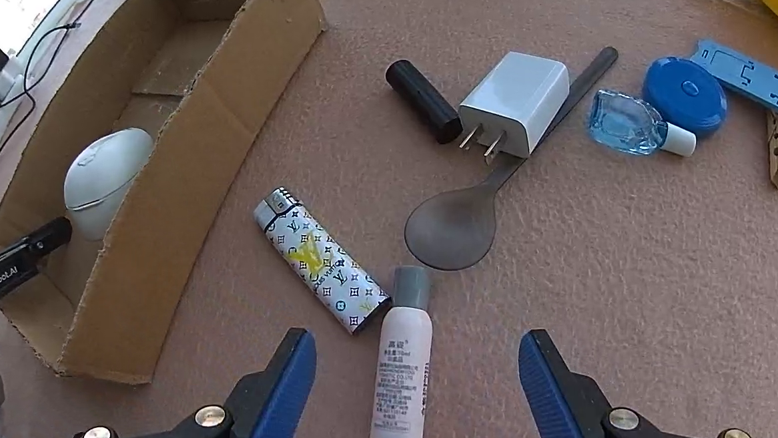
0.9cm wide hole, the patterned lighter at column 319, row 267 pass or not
no
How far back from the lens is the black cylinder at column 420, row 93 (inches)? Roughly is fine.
8in
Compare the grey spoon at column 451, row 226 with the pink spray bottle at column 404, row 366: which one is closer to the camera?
the pink spray bottle
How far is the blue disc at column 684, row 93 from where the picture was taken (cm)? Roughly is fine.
17cm
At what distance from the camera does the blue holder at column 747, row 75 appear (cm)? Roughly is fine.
17cm
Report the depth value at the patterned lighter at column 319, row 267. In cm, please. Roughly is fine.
18cm
